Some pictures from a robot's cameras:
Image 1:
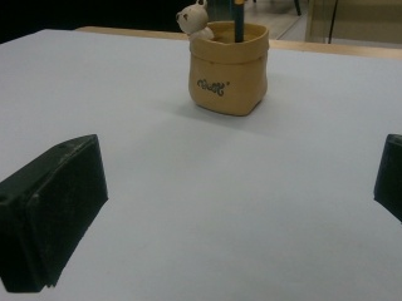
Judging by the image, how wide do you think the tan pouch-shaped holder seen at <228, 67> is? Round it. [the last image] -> 3 inches.
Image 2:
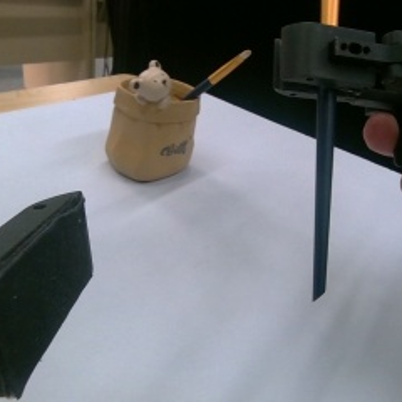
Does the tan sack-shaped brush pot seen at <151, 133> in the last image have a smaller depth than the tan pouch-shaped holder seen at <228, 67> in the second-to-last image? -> No.
